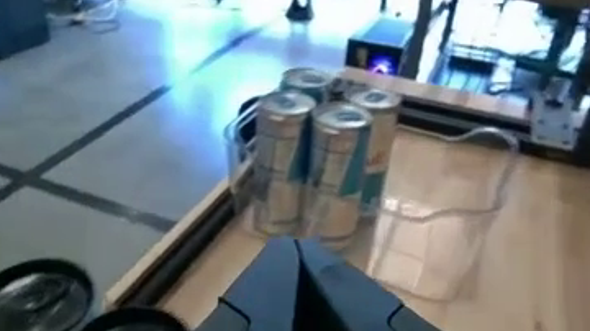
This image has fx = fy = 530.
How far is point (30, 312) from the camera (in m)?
0.239
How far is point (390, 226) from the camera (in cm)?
56.3
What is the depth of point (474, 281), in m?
0.495
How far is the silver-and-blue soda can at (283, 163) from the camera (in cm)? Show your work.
True size ≈ 5.1 cm
Edge pixels: (255, 160), (308, 166)
Apparent size = √((308 − 255)² + (166 − 160)²) = 53 px
Depth = focal length × true size ÷ apparent size = 530 × 5.1 ÷ 53 = 51.0 cm
